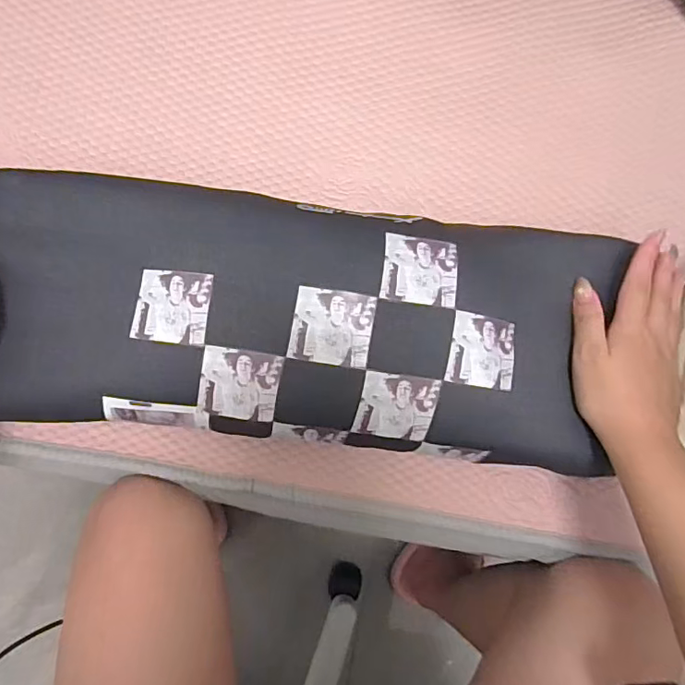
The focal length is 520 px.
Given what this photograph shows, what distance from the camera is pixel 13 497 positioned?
0.771 metres

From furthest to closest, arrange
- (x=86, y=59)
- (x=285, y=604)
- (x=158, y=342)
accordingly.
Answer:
1. (x=285, y=604)
2. (x=86, y=59)
3. (x=158, y=342)

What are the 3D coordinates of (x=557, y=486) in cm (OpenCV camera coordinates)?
(17.5, 11.7, 44.6)

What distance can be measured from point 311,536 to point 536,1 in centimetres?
74.3

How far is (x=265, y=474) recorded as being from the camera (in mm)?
408

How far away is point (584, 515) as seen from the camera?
44.4 cm

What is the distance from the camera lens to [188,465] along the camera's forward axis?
0.399 meters

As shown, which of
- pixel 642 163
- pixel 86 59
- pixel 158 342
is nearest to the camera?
pixel 158 342

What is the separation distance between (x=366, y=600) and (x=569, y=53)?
769 mm

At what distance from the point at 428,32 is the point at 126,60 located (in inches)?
9.97

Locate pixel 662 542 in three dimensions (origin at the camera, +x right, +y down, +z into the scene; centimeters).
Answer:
(19.3, 12.0, 33.4)

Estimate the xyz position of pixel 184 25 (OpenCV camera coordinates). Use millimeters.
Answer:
(-132, -263, 408)

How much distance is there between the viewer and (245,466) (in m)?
0.405

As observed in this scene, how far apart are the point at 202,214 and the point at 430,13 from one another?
27.3 cm

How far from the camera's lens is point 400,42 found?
430mm

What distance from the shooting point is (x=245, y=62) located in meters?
0.415

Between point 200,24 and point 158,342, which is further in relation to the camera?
point 200,24

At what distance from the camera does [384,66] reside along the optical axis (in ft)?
1.411

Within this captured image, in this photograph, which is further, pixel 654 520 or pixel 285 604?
pixel 285 604

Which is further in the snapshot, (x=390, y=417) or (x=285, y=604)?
(x=285, y=604)

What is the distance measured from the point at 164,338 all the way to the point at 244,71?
242mm

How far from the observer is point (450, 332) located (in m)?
0.343

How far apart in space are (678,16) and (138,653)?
2.199 ft
